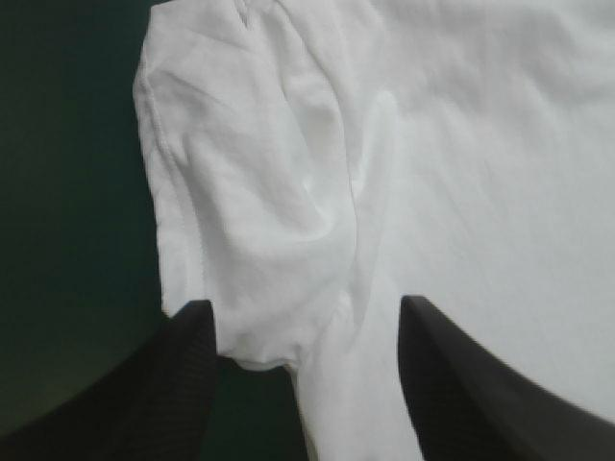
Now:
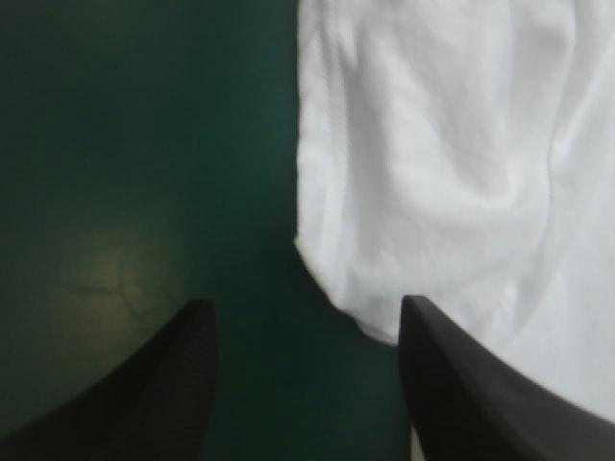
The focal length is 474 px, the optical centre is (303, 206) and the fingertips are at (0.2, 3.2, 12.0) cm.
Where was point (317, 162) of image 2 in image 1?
[174, 242]
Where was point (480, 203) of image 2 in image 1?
[302, 238]
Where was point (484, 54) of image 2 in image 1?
[274, 135]
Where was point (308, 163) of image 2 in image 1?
[166, 244]
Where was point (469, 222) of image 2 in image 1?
[296, 254]
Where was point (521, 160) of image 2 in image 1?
[332, 200]
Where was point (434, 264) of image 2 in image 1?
[278, 294]
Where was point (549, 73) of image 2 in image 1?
[330, 136]
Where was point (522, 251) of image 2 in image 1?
[344, 265]
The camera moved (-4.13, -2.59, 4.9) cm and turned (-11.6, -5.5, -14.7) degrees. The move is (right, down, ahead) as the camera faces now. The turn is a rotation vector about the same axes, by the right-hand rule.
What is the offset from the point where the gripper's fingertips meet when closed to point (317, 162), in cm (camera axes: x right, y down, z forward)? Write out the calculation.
Match in image 1: (174, 242)
Lens distortion: small
Corrected for the turn = (174, 242) rotated by (11.6, 5.5, 14.7) degrees = (228, 119)
Shift in x = 228 - 317 = -89 px
Pixels from centre = 228 - 303 = -75 px
Depth = (focal length * move right - pixels from centre * move ahead) / shift = (474 * (-4.13) - (-75) * 4.9) / (-89) = (-1957.62 - (-367.5)) / (-89) = -1590.12 / (-89) = 17.9 cm
Right of the camera = (x - centre x) * depth / focal length = (317 - 303) * 17.9 / 474 = 0.5 cm
Down from the camera = (y - centre y) * depth / focal length = (162 - 206) * 17.9 / 474 = -1.7 cm
Offset = (right, down, depth) - fingertips = (0.5, -1.7, 17.9) - (0.2, 3.2, 12.0) = (0.3, -4.9, 5.9) cm
Would the fingertips close on that exact spot? no
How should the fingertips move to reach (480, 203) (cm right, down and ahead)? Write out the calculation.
Match in image 1: (302, 238)
Lens distortion: small
Corrected for the turn = (302, 238) rotated by (11.6, 5.5, 14.7) degrees = (352, 147)
Shift in x = 352 - 480 = -128 px
Pixels from centre = 352 - 303 = 49 px
Depth = (focal length * move right - pixels from centre * move ahead) / shift = (474 * (-4.13) - 49 * 4.9) / (-128) = (-1957.62 - 240.1) / (-128) = -2197.72 / (-128) = 17.2 cm
Right of the camera = (x - centre x) * depth / focal length = (480 - 303) * 17.2 / 474 = 6.4 cm
Down from the camera = (y - centre y) * depth / focal length = (203 - 206) * 17.2 / 474 = -0.1 cm
Offset = (right, down, depth) - fingertips = (6.4, -0.1, 17.2) - (0.2, 3.2, 12.0) = (6.2, -3.3, 5.2) cm
Would the fingertips close on that exact spot? no
